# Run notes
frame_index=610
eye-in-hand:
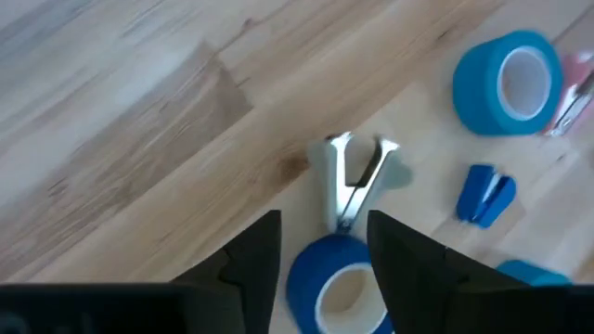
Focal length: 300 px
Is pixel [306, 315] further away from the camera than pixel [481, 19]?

No

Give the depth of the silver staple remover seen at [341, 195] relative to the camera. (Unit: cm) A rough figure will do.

16

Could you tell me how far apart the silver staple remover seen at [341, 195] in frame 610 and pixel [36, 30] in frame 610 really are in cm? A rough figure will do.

15

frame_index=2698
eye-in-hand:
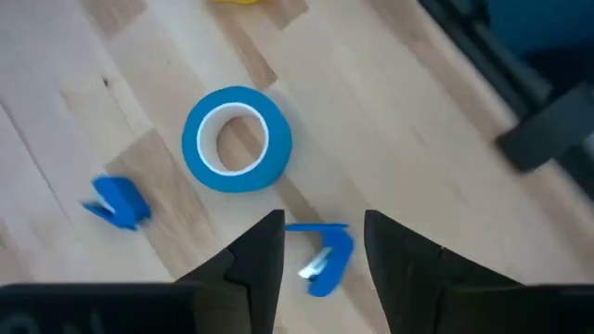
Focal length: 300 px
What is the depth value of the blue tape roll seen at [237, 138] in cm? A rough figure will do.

20

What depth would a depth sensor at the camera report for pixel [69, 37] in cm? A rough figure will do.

22

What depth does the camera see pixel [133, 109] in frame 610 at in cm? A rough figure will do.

14

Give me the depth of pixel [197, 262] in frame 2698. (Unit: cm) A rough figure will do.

20

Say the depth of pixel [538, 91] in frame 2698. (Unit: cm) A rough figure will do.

17

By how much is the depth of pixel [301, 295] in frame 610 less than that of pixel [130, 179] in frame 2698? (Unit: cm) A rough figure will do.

5

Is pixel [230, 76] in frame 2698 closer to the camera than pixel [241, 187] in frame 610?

No

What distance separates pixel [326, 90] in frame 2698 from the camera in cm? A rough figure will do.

19

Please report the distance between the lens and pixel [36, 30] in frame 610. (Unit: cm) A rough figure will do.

13

